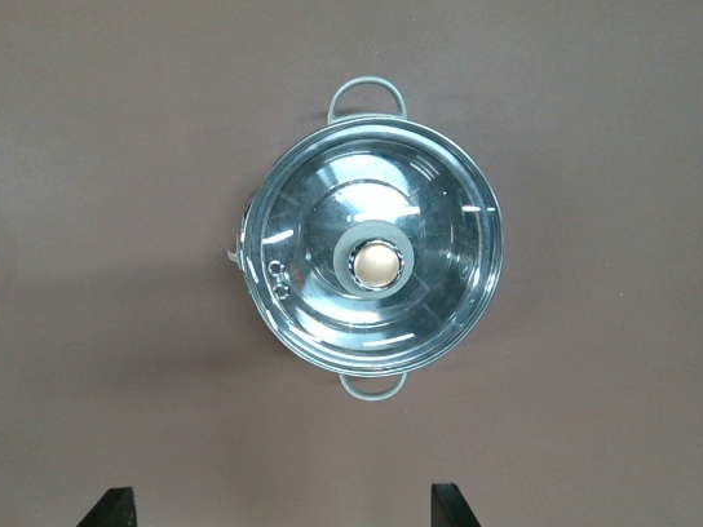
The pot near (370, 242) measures 9 inches across.
